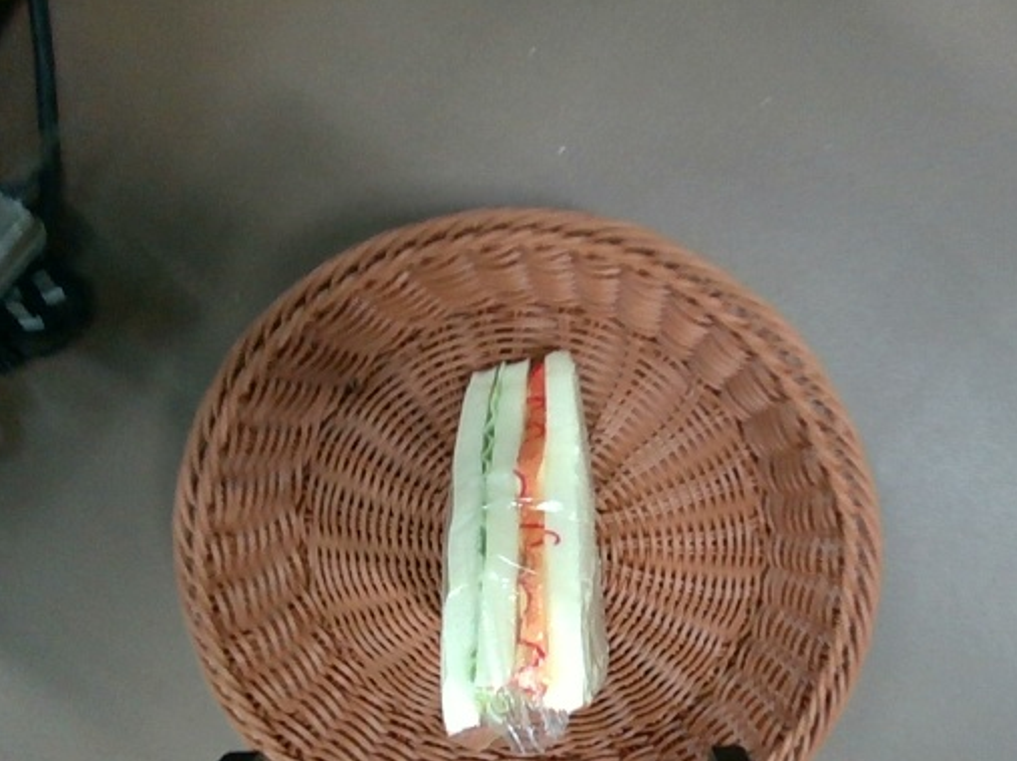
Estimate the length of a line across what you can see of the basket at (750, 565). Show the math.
Physical size ≈ 29.1 cm
Opposite edges: (240, 732), (811, 357)
Apparent size = sqrt((811 - 240)^2 + (732 - 357)^2) = 683 px
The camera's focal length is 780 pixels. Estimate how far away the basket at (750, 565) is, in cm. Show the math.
Distance from the camera = focal length * physical size / apparent size = 780 * 29.1 / 683 = 33.2 cm
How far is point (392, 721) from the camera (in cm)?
37.7
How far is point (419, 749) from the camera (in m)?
0.372
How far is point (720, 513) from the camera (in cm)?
35.4
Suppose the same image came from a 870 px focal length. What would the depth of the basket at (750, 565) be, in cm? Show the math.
Distance from the camera = focal length * physical size / apparent size = 870 * 29.1 / 683 = 37.1 cm
